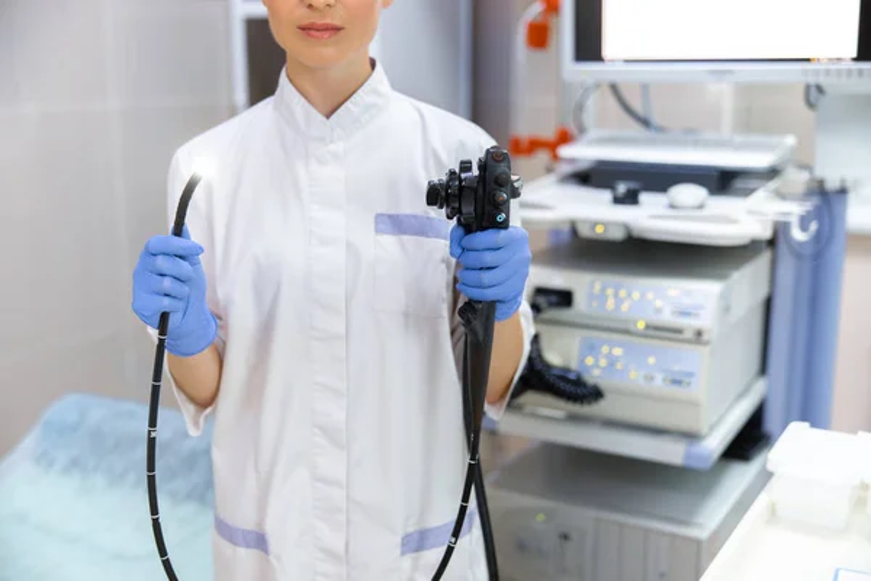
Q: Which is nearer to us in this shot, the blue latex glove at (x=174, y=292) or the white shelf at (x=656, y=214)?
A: It looks like the blue latex glove is nearer.
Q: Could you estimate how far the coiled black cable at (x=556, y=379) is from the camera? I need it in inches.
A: It's roughly 103.2 in from the lens.
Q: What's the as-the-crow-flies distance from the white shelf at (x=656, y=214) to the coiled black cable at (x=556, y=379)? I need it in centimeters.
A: About 32.7 cm, straight-line.
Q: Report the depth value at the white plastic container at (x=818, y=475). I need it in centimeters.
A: Roughly 194.1 cm.
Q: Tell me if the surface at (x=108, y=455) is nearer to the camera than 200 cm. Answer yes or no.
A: No
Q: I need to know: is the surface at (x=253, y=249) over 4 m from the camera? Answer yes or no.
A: No
